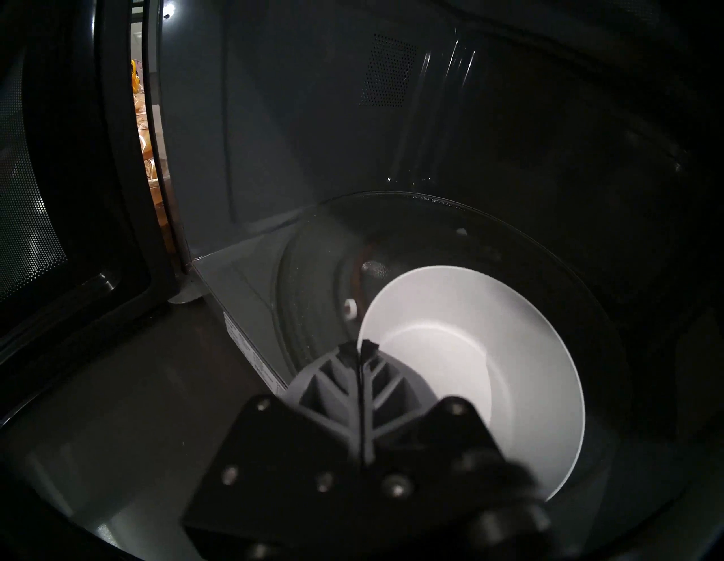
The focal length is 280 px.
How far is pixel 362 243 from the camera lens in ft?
0.887

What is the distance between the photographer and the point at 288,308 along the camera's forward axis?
191mm

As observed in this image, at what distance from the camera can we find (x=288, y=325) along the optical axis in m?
0.180

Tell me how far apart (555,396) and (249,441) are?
0.522ft

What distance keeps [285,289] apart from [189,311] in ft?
0.336

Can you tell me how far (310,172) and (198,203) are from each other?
108 millimetres

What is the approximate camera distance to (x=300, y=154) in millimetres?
238

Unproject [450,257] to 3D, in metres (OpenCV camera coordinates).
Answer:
(0.096, -0.018, 0.283)

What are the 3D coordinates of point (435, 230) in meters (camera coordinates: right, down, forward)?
(0.089, -0.051, 0.314)

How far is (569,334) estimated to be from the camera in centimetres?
23.2

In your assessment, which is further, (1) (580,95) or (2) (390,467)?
(1) (580,95)

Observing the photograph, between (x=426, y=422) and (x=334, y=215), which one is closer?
(x=426, y=422)

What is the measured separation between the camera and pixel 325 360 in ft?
0.348

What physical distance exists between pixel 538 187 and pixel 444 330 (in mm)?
256

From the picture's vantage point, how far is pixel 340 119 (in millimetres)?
247

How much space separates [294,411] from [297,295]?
13.2 centimetres

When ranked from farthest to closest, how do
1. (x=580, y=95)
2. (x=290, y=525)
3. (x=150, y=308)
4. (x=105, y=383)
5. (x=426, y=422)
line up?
(x=580, y=95) > (x=150, y=308) > (x=105, y=383) > (x=426, y=422) > (x=290, y=525)

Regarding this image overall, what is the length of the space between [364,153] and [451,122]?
0.142 metres

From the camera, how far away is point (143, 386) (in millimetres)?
180

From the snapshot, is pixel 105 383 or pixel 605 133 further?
pixel 605 133

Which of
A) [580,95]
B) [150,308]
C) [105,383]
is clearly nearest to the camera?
[105,383]

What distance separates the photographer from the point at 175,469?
0.148 m

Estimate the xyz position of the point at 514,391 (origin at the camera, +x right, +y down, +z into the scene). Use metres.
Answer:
(0.096, 0.072, 0.157)
